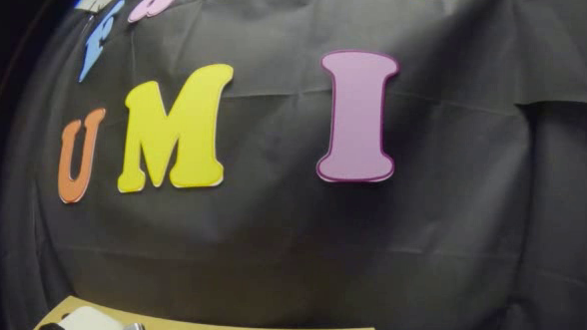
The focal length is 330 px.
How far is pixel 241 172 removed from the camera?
74.7 cm

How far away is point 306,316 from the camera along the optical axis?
71.9cm

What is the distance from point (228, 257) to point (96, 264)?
0.40m

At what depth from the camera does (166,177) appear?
30.85 inches

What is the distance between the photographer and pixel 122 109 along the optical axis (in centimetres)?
81.9

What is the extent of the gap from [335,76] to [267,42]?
0.666ft

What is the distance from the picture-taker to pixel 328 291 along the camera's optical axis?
0.72 meters

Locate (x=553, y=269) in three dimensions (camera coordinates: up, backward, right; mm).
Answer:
(-243, -566, 618)

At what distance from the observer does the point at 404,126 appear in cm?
72.9

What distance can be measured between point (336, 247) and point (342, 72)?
463 millimetres

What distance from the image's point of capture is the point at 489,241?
0.70 meters

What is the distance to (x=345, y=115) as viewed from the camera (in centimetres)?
73.0

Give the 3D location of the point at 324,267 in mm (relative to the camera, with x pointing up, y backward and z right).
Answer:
(-266, -719, 70)

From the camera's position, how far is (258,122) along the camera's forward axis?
2.463 ft

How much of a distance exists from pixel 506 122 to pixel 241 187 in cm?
68.9

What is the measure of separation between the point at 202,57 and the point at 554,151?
910mm

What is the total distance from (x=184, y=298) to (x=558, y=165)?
1038 mm

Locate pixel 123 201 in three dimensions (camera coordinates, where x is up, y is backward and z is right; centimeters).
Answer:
(-6.8, -79.2, -45.8)
